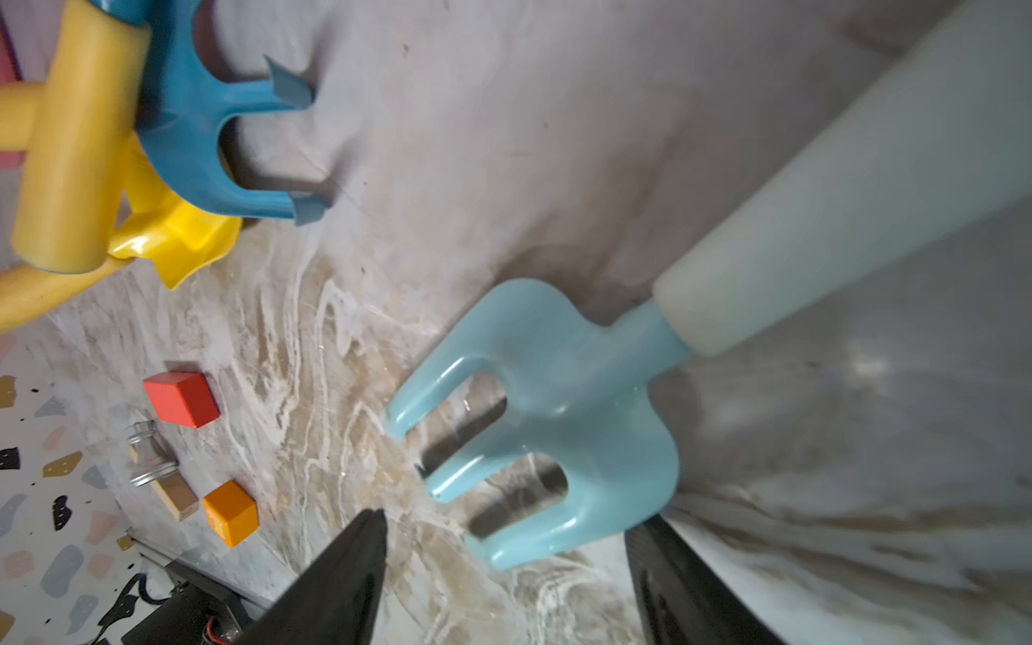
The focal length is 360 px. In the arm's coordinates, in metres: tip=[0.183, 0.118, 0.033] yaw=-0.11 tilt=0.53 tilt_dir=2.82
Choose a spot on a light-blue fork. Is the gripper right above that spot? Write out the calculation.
Light-blue fork: pixel (558, 424)
Where the gripper would land: (547, 469)
Error right in the picture ~ 0.006 m
Error up in the picture ~ 0.024 m
Picture right, in the arm's axes = (cos(yaw), sin(yaw)) = (cos(-0.11), sin(-0.11)) = (0.994, -0.110)
Picture up, in the arm's axes = (-sin(yaw), cos(yaw)) = (0.110, 0.994)
Move = error right * picture right + error up * picture up = 0.006 * (0.994, -0.110) + 0.024 * (0.110, 0.994) = (0.009, 0.023) m
Target = tip + move = (0.183, 0.118) + (0.009, 0.023) = (0.192, 0.141) m
Distance to move = sqrt(0.009**2 + 0.023**2) = 0.025 m
Lined up (within 0.02 m)? 0.025 >= 0.02, so no
